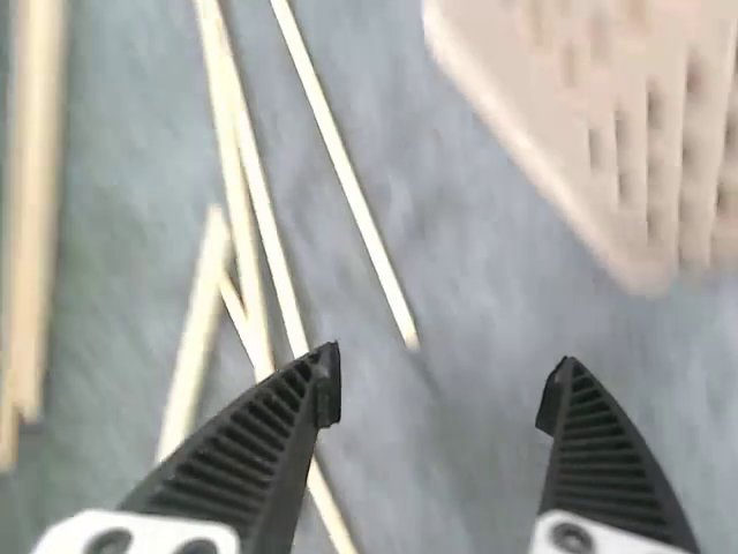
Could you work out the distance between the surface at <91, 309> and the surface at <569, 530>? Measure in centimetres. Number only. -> 17.2
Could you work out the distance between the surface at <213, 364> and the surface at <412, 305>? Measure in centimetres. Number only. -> 7.7
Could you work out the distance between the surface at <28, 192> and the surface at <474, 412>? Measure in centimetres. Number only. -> 18.2
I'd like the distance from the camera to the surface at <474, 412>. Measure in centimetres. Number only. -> 20.1
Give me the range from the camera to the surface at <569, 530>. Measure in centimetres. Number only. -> 7.4
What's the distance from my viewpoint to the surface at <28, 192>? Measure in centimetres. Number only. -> 18.5
